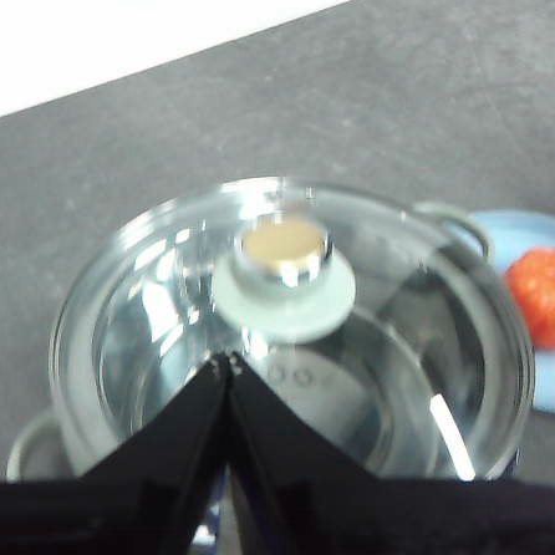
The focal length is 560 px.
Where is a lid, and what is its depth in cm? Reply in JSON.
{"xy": [375, 321], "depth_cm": 38.3}
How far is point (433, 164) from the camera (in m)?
0.61
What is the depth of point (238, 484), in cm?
10.5
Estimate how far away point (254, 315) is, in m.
0.26
